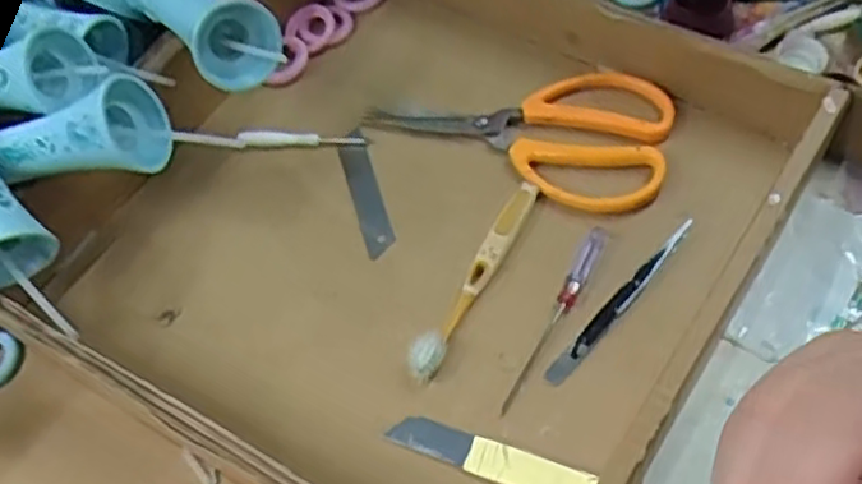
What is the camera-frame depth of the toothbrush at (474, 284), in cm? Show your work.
Opposite edges: (529, 183), (413, 376)
Actual size across the line of sight ~ 12.6 cm
Size in the image = sqrt((529 - 413)**2 + (376 - 183)**2) = 225 px
Focal length ~ 850 px
Distance = focal length * actual size / size in the image = 850 * 12.6 / 225 = 47.6 cm
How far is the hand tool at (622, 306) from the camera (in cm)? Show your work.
Opposite edges: (693, 221), (548, 382)
Actual size across the line of sight ~ 11.7 cm
Size in the image = sqrt((693 - 548)**2 + (382 - 221)**2) = 217 px
Distance = focal length * actual size / size in the image = 850 * 11.7 / 217 = 45.8 cm
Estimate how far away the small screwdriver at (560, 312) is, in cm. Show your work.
Opposite edges: (597, 227), (503, 415)
Actual size across the line of sight ~ 11.4 cm
Size in the image = sqrt((597 - 503)**2 + (415 - 227)**2) = 210 px
Distance = focal length * actual size / size in the image = 850 * 11.4 / 210 = 46.1 cm
